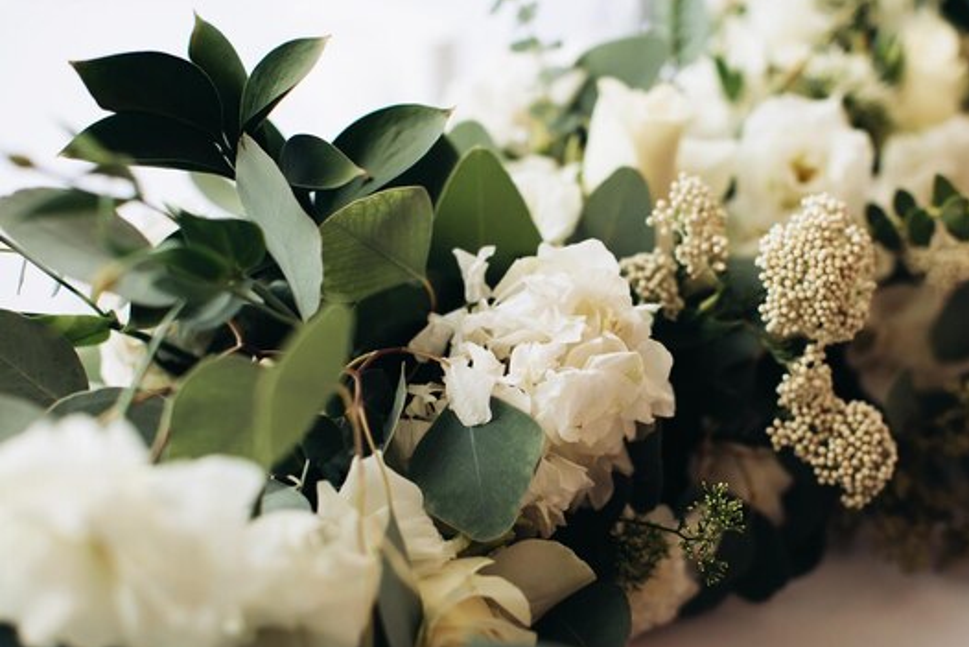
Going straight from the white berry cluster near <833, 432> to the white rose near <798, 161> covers 6 inches.
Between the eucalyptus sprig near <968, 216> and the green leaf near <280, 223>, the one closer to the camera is the green leaf.
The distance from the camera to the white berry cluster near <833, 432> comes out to 25 inches.
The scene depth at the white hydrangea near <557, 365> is 23 inches.
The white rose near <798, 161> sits 28 inches from the camera.
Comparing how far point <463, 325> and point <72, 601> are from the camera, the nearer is point <72, 601>.
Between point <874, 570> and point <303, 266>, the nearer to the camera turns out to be point <303, 266>.
